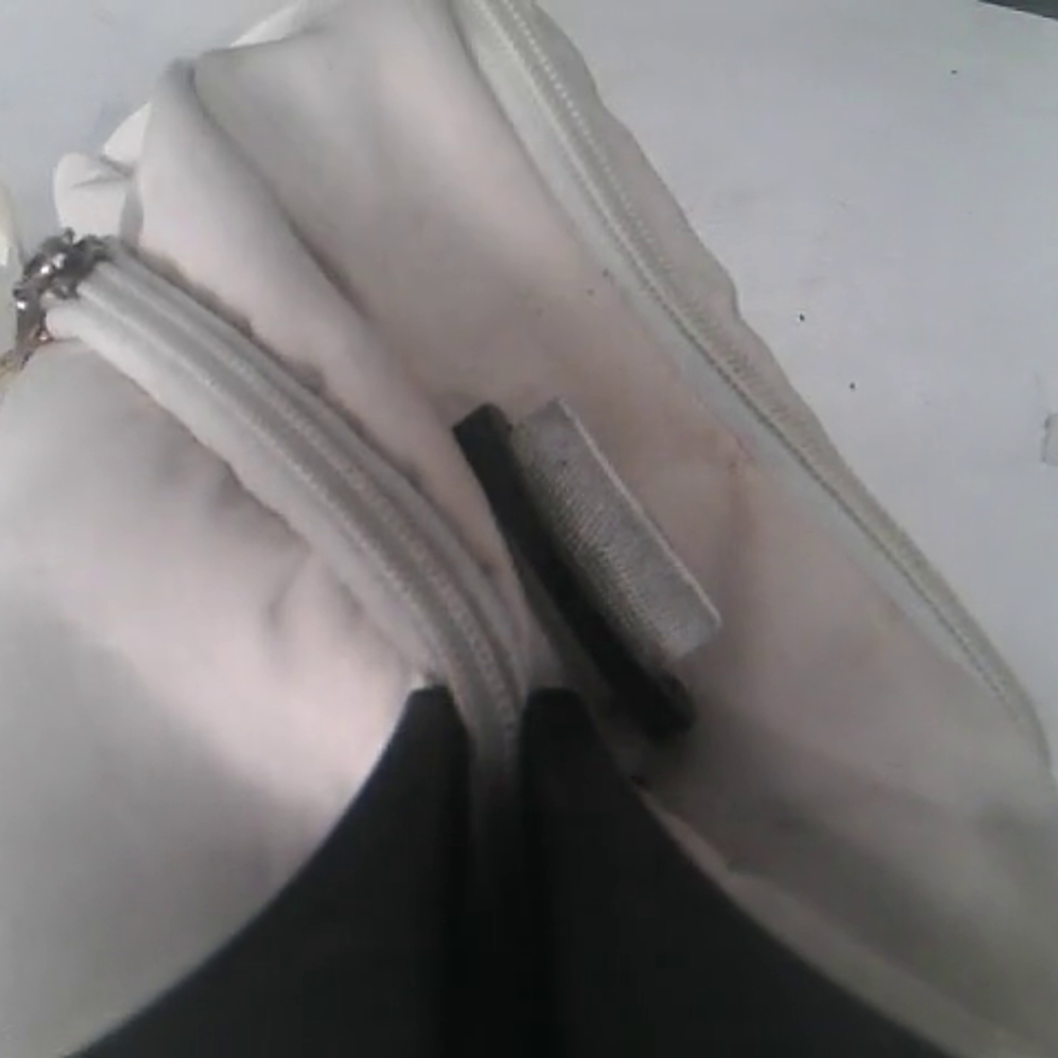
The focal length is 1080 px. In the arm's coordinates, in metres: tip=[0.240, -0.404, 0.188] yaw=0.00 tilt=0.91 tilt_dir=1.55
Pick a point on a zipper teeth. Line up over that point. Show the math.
Zipper teeth: pixel (402, 549)
Where the gripper would land: (455, 982)
Offset right in the image ≈ -0.010 m
Offset up in the image ≈ 0.022 m
Image right, in the arm's axes = (cos(yaw), sin(yaw)) = (cos(0.00), sin(0.00)) = (1.000, 0.000)
Image up, in the arm's axes = (-sin(yaw), cos(yaw)) = (0.000, 1.000)
Move = offset right * image right + offset up * image up = -0.010 * (1.000, 0.000) + 0.022 * (0.000, 1.000) = (-0.010, 0.022) m
Target = tip + move = (0.240, -0.404) + (-0.010, 0.022) = (0.230, -0.382) m
Length of the move = sqrt((-0.010)^2 + 0.022^2) = 0.024 m
Lined up to begin with (within 0.02 m)? 0.024 >= 0.02, so no
